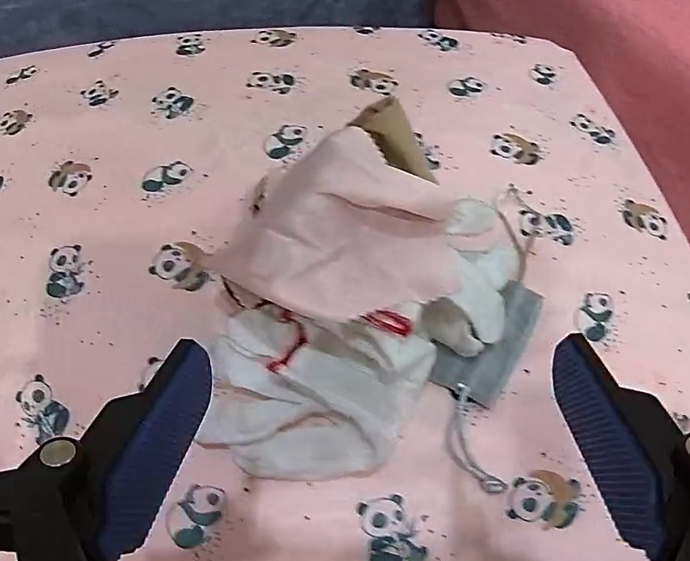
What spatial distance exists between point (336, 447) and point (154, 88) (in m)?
0.29

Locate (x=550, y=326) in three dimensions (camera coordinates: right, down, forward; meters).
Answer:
(0.108, 0.026, 0.265)

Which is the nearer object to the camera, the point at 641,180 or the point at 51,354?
the point at 51,354

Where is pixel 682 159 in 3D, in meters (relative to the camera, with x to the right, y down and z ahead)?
(0.318, -0.105, 0.415)

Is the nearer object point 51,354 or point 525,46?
point 51,354

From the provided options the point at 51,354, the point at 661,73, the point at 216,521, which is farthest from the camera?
the point at 661,73

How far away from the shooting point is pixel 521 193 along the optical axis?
1.033 ft

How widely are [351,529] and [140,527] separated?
0.494ft

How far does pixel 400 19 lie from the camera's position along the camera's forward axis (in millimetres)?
689

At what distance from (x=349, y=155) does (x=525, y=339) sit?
130mm

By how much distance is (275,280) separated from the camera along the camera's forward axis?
0.676ft

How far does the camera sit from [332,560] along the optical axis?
7.99 inches

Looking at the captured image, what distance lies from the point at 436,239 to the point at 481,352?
0.06m

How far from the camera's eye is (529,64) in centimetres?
39.7

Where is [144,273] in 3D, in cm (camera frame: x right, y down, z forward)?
(-10.9, -0.2, 27.4)

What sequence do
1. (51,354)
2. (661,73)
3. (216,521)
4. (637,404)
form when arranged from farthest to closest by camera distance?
(661,73) > (51,354) > (216,521) > (637,404)

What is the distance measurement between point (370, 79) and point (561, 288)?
0.21 m

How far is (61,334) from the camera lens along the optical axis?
251 millimetres

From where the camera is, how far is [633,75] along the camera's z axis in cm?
42.5

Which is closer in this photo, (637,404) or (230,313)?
(637,404)

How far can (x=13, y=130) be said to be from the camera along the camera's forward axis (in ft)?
1.10

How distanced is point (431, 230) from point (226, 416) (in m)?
0.12

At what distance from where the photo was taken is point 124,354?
0.817 feet
